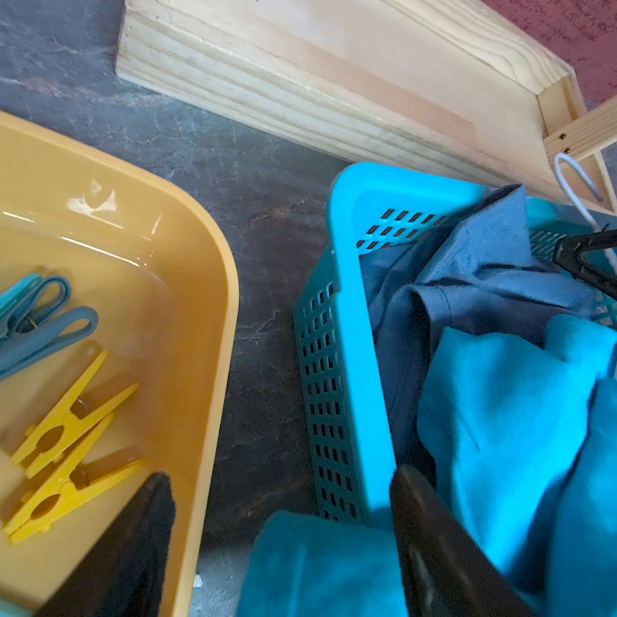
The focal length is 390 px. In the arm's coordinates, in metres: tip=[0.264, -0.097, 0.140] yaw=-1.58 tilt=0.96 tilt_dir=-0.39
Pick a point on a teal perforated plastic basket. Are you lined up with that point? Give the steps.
Teal perforated plastic basket: at (323, 375)
Where the gripper would land if lowered straight down: (204, 473)
Gap right in the image ≈ 0.067 m
Gap up in the image ≈ 0.042 m
Image right, in the arm's axes = (cos(yaw), sin(yaw)) = (cos(-1.58), sin(-1.58)) = (-0.009, -1.000)
Image up, in the arm's axes = (-sin(yaw), cos(yaw)) = (1.000, -0.009)
Move = gap right × image right + gap up × image up = 0.067 × (-0.009, -1.000) + 0.042 × (1.000, -0.009) = (0.041, -0.067) m
Goal = tip + move = (0.264, -0.097) + (0.041, -0.067) = (0.305, -0.164) m
Distance to move = √(0.041² + (-0.067)²) = 0.079 m
Lined up (within 0.02 m)? 0.079 ≥ 0.02, so no
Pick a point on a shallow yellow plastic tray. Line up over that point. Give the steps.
Shallow yellow plastic tray: at (35, 166)
Where the gripper would land if lowered straight down: (204, 473)
Gap right in the image ≈ -0.080 m
Gap up in the image ≈ 0.113 m
Image right, in the arm's axes = (cos(yaw), sin(yaw)) = (cos(-1.58), sin(-1.58)) = (-0.009, -1.000)
Image up, in the arm's axes = (-sin(yaw), cos(yaw)) = (1.000, -0.009)
Move = gap right × image right + gap up × image up = -0.080 × (-0.009, -1.000) + 0.113 × (1.000, -0.009) = (0.114, 0.079) m
Goal = tip + move = (0.264, -0.097) + (0.114, 0.079) = (0.378, -0.018) m
Distance to move = √(0.114² + 0.079²) = 0.139 m
Lined up already (within 0.02 m)? 0.139 ≥ 0.02, so no
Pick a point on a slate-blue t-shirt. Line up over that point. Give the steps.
Slate-blue t-shirt: at (470, 280)
Where the gripper would land if lowered straight down: (204, 473)
Gap right in the image ≈ 0.143 m
Gap up in the image ≈ 0.091 m
Image right, in the arm's axes = (cos(yaw), sin(yaw)) = (cos(-1.58), sin(-1.58)) = (-0.009, -1.000)
Image up, in the arm's axes = (-sin(yaw), cos(yaw)) = (1.000, -0.009)
Move = gap right × image right + gap up × image up = 0.143 × (-0.009, -1.000) + 0.091 × (1.000, -0.009) = (0.090, -0.144) m
Goal = tip + move = (0.264, -0.097) + (0.090, -0.144) = (0.354, -0.241) m
Distance to move = √(0.090² + (-0.144)²) = 0.170 m
Lined up already (within 0.02 m)? 0.170 ≥ 0.02, so no
